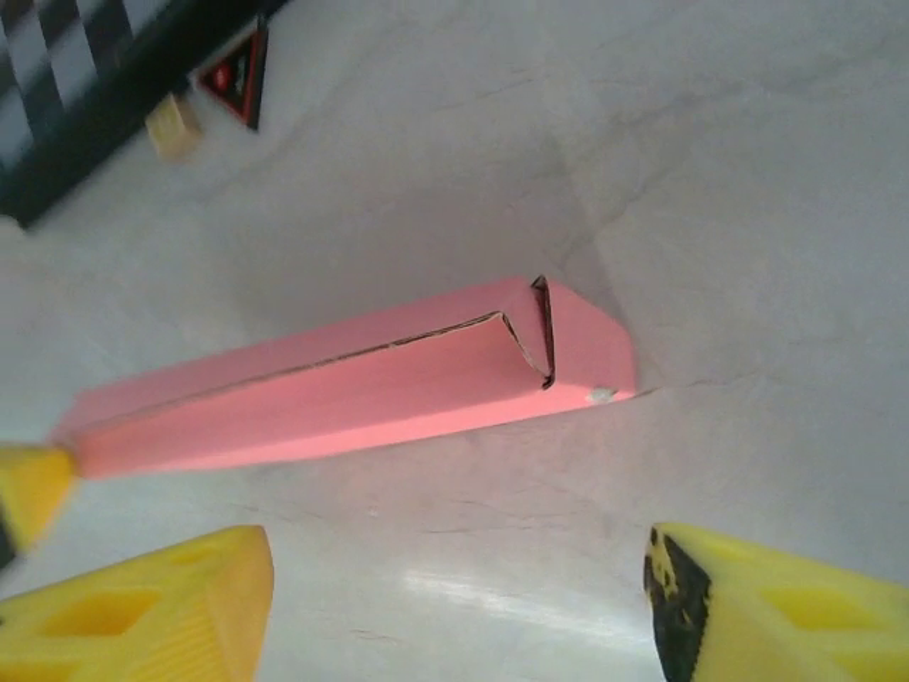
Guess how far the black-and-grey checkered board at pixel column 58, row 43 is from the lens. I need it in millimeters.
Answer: 379 mm
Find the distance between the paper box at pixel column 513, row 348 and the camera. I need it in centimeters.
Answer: 13.5 cm
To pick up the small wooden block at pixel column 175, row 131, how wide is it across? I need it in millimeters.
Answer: 34 mm
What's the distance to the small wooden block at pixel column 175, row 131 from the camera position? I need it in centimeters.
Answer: 36.7 cm
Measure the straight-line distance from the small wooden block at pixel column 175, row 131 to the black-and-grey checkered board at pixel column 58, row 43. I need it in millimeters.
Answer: 108 mm
